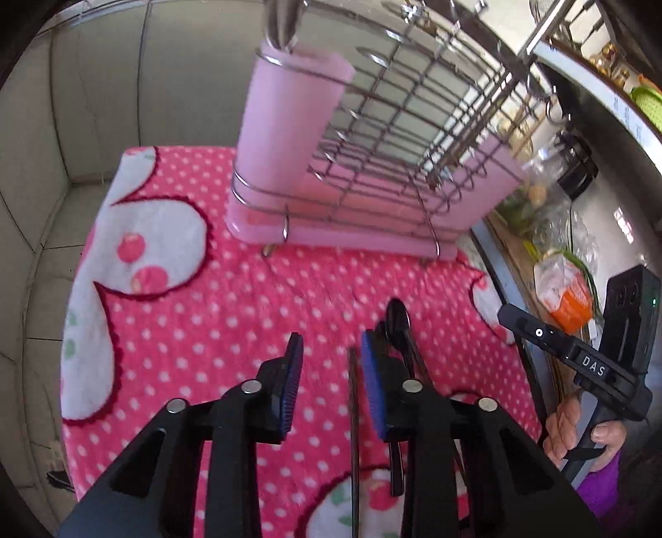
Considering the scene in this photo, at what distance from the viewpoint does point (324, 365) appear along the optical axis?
194mm

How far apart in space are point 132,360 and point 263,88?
0.201m

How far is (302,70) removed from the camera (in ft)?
0.341

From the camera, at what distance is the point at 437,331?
256mm

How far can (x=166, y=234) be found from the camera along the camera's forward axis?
0.642 ft

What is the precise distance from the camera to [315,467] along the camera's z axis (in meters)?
0.145

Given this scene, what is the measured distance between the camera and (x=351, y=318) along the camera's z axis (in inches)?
8.85

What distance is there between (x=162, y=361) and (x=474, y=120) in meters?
0.634

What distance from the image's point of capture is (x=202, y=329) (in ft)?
0.558

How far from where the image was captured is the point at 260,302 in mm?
200

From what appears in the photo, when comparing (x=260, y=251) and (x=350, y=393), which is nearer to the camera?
(x=350, y=393)

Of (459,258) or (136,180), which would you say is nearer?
(136,180)

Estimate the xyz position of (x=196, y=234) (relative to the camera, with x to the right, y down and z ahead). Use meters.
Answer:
(-0.123, -0.035, 0.208)

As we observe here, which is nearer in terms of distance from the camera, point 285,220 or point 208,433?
point 208,433

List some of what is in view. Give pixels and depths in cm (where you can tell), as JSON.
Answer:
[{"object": "wire dish rack", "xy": [406, 137]}, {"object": "pink holder cup", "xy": [289, 116], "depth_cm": 13.2}, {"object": "pink dotted cloth", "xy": [232, 314], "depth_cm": 18.6}, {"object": "spoon", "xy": [398, 326], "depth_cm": 22.6}, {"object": "dark chopstick", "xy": [354, 434], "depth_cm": 16.6}]

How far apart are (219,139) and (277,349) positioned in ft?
2.759

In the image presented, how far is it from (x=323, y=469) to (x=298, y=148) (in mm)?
229

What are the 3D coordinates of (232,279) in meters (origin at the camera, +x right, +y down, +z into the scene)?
(-0.082, 0.005, 0.201)
